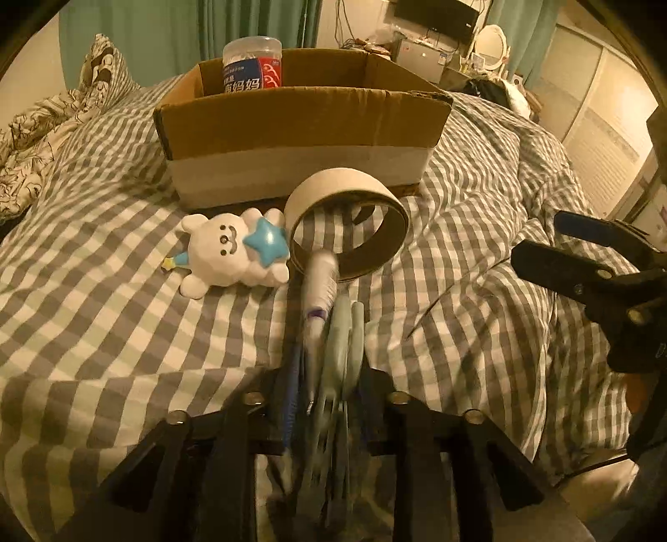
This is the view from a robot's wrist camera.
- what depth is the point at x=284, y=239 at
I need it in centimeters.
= 15.4
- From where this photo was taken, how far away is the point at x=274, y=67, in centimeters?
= 18.3
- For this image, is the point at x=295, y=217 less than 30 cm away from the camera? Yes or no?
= Yes
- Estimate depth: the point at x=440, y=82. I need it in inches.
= 55.0
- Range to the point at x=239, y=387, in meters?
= 0.109
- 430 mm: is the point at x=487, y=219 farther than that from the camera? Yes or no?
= No
